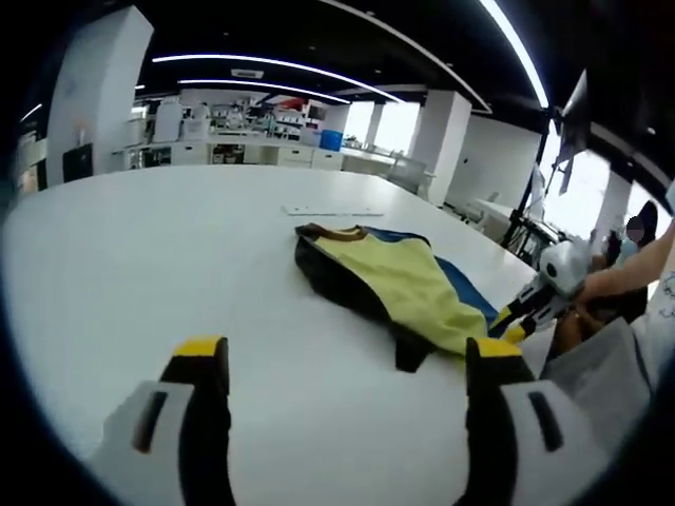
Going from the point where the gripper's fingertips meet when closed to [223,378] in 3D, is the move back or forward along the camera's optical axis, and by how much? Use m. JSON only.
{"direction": "back", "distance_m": 0.051}

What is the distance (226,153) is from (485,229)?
15.989 ft

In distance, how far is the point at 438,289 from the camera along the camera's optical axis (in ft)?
0.99

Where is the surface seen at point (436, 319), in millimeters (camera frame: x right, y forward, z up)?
(109, 243, -89)

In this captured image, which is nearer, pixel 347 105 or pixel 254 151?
pixel 254 151

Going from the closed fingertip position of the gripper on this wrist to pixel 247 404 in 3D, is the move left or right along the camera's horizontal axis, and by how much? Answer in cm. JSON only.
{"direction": "left", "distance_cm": 8.5}

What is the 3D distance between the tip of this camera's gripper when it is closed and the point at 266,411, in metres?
0.12

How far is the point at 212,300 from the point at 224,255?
0.334 feet

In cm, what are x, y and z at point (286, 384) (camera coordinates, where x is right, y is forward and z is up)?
(-5.6, 17.7, -13.1)

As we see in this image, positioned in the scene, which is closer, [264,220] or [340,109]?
[264,220]

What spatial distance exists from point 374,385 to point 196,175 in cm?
86.5

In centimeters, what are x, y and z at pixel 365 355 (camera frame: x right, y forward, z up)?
(2.2, 22.6, -12.2)

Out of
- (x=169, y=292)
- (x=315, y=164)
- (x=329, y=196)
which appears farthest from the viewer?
(x=315, y=164)

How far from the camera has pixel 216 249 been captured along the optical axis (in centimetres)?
33.1

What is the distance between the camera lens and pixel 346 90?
5588mm

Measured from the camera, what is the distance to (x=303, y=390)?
17.5cm

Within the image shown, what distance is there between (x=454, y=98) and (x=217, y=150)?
491.4cm

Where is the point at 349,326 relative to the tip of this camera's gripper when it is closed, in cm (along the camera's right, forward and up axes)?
(0.7, 13.7, -4.7)

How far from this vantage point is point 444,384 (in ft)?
0.66

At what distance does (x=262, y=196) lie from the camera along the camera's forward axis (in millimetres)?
590

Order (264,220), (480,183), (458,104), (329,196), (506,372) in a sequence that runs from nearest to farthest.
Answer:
(506,372) < (264,220) < (329,196) < (458,104) < (480,183)

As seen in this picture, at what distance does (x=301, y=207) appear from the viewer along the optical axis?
0.57 meters

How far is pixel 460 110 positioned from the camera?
345.9 cm

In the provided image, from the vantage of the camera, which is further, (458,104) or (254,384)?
(458,104)

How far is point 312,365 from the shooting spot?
0.20 m

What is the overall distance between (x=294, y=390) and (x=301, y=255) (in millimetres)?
214

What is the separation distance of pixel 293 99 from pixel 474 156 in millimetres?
5191
